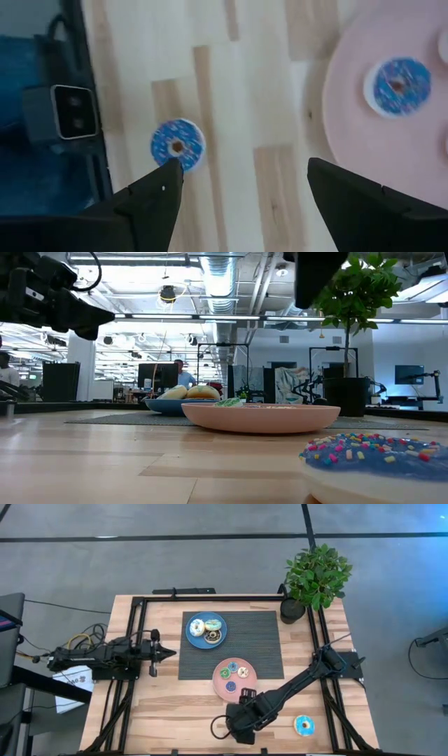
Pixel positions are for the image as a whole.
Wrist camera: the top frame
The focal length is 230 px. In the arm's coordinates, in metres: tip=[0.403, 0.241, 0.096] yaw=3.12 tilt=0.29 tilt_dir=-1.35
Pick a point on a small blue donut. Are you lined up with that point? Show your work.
Small blue donut: at (178, 145)
Going straight down, the gripper lands at: (245, 139)
Error right in the picture ≈ -0.058 m
Error up in the picture ≈ -0.004 m
Picture right, in the arm's axes = (cos(yaw), sin(yaw)) = (cos(3.12), sin(3.12)) = (-1.000, 0.022)
Picture up, in the arm's axes = (-sin(yaw), cos(yaw)) = (-0.022, -1.000)
Move = error right × picture right + error up × picture up = -0.058 × (-1.000, 0.022) + (-0.004) × (-0.022, -1.000) = (0.058, 0.003) m
New position = tip + move = (0.403, 0.241) + (0.058, 0.003) = (0.461, 0.244) m
Distance to move = √(0.058² + 0.003²) = 0.058 m
Lined up (within 0.02 m)? 0.058 ≥ 0.02, so no
